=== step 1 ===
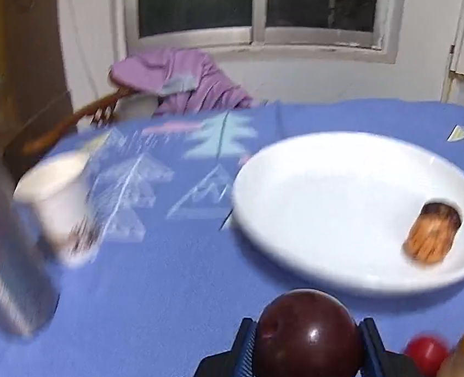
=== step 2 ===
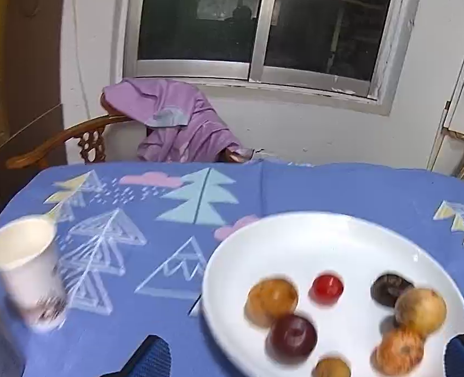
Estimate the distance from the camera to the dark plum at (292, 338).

The camera is 22.9 centimeters from the dark plum at (292, 338).

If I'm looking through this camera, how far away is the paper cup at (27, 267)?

The camera is 23.1 centimeters from the paper cup at (27, 267).

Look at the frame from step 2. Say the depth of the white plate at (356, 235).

Around 37.9 centimeters.

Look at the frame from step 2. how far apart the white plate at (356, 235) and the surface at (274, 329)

Roughly 19.1 centimeters in a straight line.

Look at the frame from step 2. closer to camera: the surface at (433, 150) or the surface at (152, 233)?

That would be the surface at (152, 233).

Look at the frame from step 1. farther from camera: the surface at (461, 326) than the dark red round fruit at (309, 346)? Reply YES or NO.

YES

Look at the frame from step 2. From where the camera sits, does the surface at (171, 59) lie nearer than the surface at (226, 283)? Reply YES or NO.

NO

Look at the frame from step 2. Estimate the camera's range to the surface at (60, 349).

I'd estimate 24.8 centimeters.

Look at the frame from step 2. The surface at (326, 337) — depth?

26.9 centimeters, roughly.

